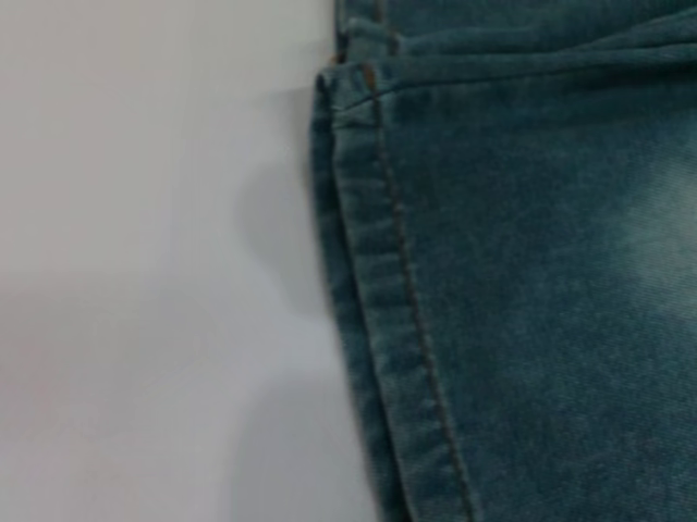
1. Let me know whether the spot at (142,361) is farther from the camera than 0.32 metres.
nope
